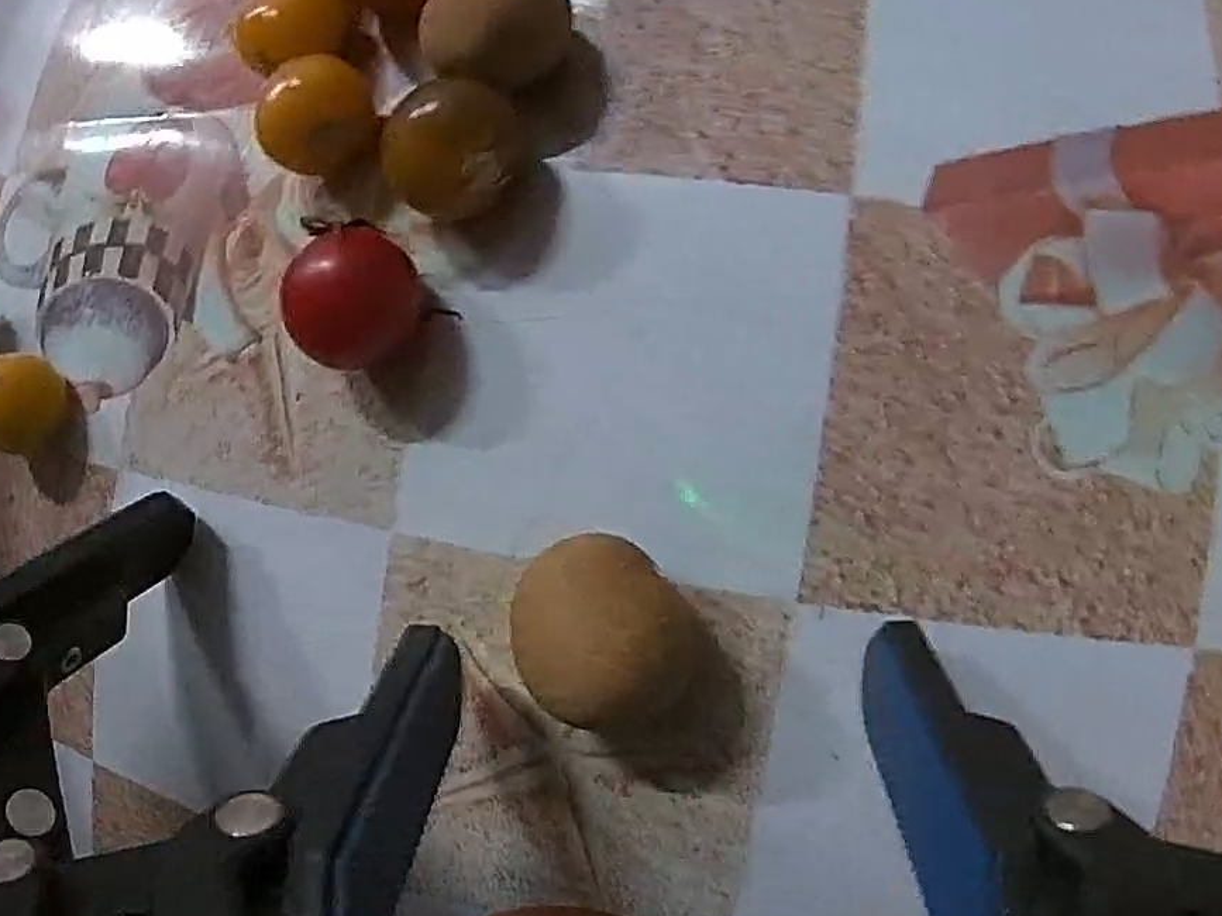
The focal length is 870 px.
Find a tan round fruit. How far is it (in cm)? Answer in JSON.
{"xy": [605, 644], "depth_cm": 10.6}
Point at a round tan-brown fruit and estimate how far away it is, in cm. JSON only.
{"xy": [495, 20], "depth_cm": 12.5}
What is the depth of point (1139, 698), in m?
0.116
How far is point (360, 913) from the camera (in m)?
0.066
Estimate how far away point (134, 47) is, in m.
0.163
